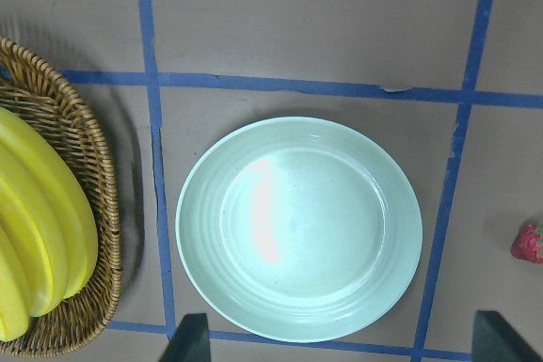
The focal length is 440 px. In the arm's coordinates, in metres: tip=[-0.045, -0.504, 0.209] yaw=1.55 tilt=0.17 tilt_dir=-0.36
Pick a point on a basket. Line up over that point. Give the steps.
Basket: at (36, 92)
Where the gripper would land: (342, 173)
Offset right in the image ≈ -0.234 m
Offset up in the image ≈ 0.066 m
Image right, in the arm's axes = (cos(yaw), sin(yaw)) = (cos(1.55), sin(1.55)) = (0.021, 1.000)
Image up, in the arm's axes = (-sin(yaw), cos(yaw)) = (-1.000, 0.021)
Move = offset right × image right + offset up × image up = -0.234 × (0.021, 1.000) + 0.066 × (-1.000, 0.021) = (-0.071, -0.233) m
New position = tip + move = (-0.045, -0.504) + (-0.071, -0.233) = (-0.116, -0.737) m
Distance to move = √((-0.071)² + (-0.233)²) = 0.244 m
Lined up already (within 0.02 m)? 0.244 ≥ 0.02, so no
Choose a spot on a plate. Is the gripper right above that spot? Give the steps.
Plate: at (299, 227)
Where the gripper would land: (342, 173)
Offset right in the image ≈ -0.035 m
Offset up in the image ≈ -0.046 m
Image right, in the arm's axes = (cos(yaw), sin(yaw)) = (cos(1.55), sin(1.55)) = (0.021, 1.000)
Image up, in the arm's axes = (-sin(yaw), cos(yaw)) = (-1.000, 0.021)
Move = offset right × image right + offset up × image up = -0.035 × (0.021, 1.000) + (-0.046) × (-1.000, 0.021) = (0.045, -0.036) m
New position = tip + move = (-0.045, -0.504) + (0.045, -0.036) = (0.000, -0.540) m
Distance to move = √(0.045² + (-0.036)²) = 0.058 m
Lined up (within 0.02 m)? 0.058 ≥ 0.02, so no
